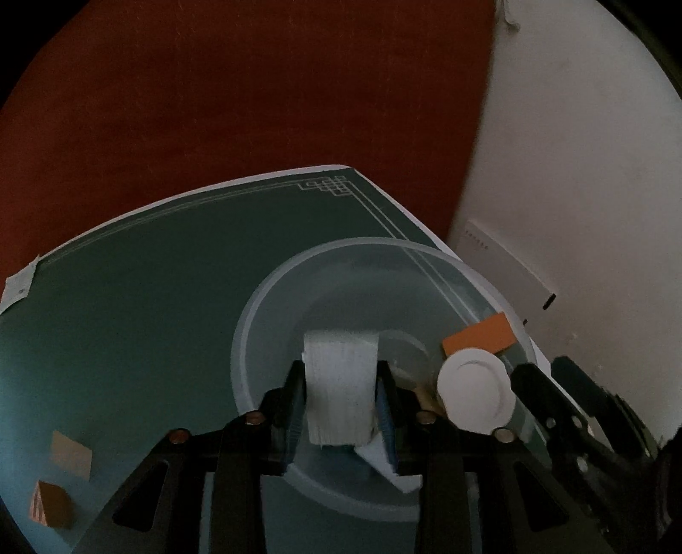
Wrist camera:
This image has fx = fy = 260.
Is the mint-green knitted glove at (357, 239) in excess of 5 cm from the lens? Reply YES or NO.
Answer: I can't answer that: there isn't a mint-green knitted glove in the photo.
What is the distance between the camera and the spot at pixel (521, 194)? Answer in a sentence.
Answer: It's roughly 58.0 cm from the lens.
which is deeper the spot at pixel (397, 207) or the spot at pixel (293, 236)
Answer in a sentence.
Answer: The spot at pixel (397, 207) is the farther one.
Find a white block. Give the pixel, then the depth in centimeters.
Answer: (341, 384), 10.6 cm
